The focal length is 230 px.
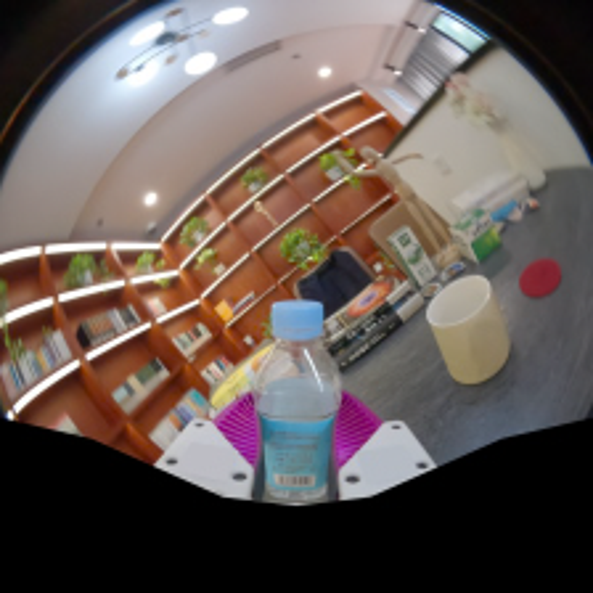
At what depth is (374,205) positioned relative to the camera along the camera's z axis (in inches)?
87.48

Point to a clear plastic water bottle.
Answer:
(297, 403)

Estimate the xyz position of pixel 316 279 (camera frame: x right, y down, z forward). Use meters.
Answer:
(0.087, -0.076, 1.094)

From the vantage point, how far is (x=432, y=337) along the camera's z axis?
0.30 meters

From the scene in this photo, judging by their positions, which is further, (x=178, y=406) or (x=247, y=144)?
(x=247, y=144)

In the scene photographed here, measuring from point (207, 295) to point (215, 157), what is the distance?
61.91 inches

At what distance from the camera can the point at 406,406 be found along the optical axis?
0.23 meters

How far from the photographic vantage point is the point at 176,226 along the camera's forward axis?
234.7 cm

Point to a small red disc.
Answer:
(544, 276)

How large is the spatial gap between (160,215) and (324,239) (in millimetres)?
1899

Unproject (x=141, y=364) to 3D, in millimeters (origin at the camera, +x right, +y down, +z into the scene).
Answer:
(-1322, 582, 1559)

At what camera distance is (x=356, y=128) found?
2.04 metres

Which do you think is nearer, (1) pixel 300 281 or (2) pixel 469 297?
(2) pixel 469 297

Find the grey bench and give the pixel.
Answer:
(538, 356)

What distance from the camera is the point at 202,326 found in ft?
8.04

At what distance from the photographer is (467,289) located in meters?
0.20

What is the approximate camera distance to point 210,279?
258.4 cm

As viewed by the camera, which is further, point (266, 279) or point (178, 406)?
point (266, 279)

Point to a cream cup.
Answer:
(467,329)

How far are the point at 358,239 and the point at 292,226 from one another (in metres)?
0.72

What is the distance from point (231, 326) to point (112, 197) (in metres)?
1.98
